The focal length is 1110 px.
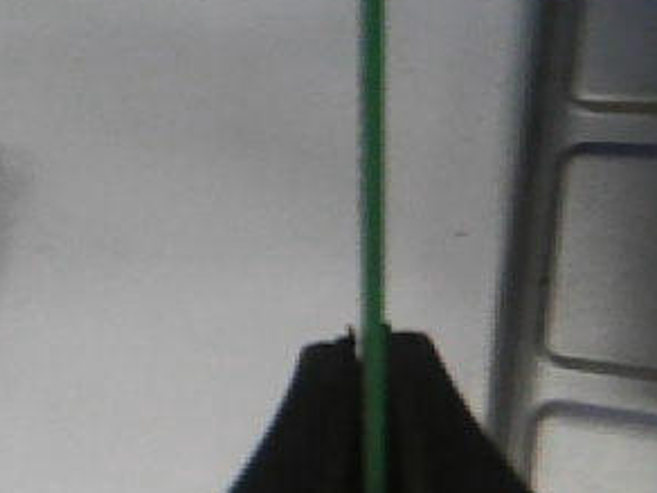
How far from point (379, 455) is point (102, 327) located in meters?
0.155

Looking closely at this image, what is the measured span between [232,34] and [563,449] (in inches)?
4.27

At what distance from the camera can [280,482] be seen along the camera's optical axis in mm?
88

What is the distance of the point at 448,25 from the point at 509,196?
0.038 meters

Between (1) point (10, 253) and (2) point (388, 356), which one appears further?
(1) point (10, 253)

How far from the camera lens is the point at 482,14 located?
0.210 metres

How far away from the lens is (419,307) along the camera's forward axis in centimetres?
21.2

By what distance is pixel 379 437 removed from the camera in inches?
3.89

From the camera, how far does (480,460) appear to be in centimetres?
9.0

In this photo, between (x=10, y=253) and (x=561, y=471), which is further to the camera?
(x=10, y=253)

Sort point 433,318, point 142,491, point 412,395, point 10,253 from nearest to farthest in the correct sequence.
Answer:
point 412,395 < point 433,318 < point 142,491 < point 10,253

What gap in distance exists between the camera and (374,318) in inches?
5.45

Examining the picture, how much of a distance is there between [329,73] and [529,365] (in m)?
0.071

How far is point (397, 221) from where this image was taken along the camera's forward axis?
0.215 metres

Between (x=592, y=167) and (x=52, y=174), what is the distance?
0.410 feet

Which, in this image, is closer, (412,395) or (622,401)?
(412,395)

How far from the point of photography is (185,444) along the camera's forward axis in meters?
0.233

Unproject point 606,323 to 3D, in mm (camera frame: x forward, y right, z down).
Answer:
(193, 48, 13)

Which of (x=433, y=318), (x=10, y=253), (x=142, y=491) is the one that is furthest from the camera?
(x=10, y=253)

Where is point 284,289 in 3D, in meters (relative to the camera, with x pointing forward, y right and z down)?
(0.225, -0.009, 0.008)

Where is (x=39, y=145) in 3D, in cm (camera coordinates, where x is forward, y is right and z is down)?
(25.8, -6.7, -2.4)

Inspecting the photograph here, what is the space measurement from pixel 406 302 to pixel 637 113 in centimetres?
5.6

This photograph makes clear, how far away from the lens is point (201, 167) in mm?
237
